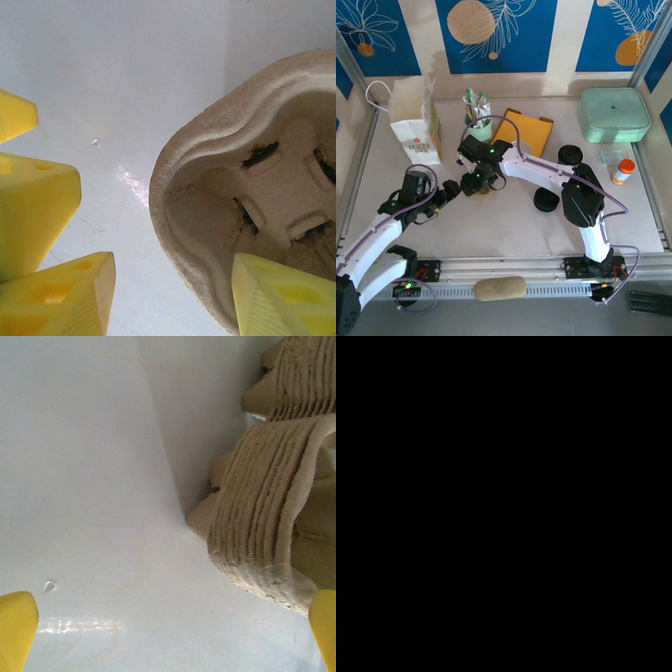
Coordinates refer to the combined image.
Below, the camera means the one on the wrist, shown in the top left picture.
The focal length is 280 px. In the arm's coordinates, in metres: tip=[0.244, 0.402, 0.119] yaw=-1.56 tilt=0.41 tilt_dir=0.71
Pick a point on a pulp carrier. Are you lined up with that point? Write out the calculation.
Pulp carrier: at (284, 160)
Where the gripper would land: (185, 245)
Gap right in the picture: about 0.039 m
Gap up in the picture: about 0.031 m
Picture right, in the arm's axes = (cos(yaw), sin(yaw)) = (cos(-1.56), sin(-1.56)) = (0.011, -1.000)
Picture up, in the arm's axes = (-sin(yaw), cos(yaw)) = (1.000, 0.011)
Move = gap right * picture right + gap up * picture up = 0.039 * (0.011, -1.000) + 0.031 * (1.000, 0.011) = (0.031, -0.039) m
New position = tip + move = (0.244, 0.402) + (0.031, -0.039) = (0.275, 0.363) m
Distance to move = sqrt(0.031^2 + (-0.039)^2) = 0.050 m
Lined up (within 0.02 m)? 0.050 >= 0.02, so no
